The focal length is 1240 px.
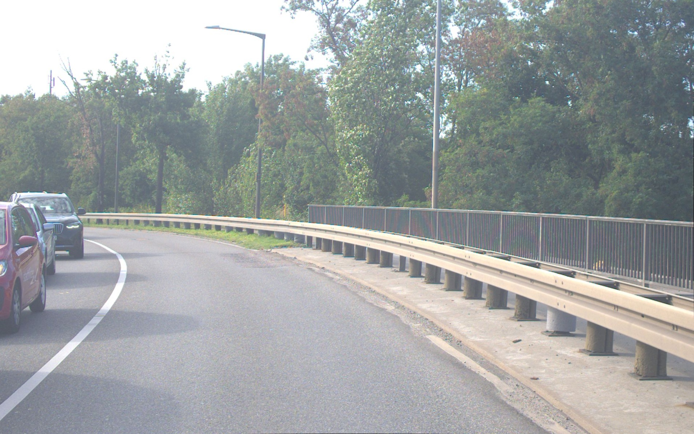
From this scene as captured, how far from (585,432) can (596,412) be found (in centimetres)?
42

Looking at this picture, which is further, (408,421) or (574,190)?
(574,190)

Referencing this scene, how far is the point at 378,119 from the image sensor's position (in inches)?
1516

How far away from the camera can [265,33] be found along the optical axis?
178 feet

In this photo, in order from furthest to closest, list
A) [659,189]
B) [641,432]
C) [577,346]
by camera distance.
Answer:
[659,189] > [577,346] > [641,432]

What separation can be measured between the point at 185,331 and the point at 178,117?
43560mm

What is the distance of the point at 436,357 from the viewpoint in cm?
1099

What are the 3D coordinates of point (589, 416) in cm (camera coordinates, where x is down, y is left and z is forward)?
(129, -156, 790)

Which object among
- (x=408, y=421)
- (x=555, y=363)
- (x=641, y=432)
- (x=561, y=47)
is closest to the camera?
(x=641, y=432)

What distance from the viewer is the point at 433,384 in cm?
961

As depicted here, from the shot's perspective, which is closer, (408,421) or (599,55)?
(408,421)

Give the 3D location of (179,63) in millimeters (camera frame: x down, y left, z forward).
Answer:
(-6995, 7811, 58533)

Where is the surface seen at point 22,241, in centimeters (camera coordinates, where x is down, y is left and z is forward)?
(32, 366, 1407)

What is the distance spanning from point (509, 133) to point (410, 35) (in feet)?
27.9

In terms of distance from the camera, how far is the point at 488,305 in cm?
1482

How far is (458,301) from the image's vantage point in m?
15.5

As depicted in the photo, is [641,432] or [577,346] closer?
[641,432]

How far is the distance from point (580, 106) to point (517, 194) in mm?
5817

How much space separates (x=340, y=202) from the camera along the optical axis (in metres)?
48.1

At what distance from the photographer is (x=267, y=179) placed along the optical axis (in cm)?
6659

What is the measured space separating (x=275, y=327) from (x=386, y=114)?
25.8m

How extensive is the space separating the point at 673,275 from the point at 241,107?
5513 cm

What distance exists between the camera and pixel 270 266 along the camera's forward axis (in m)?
24.8
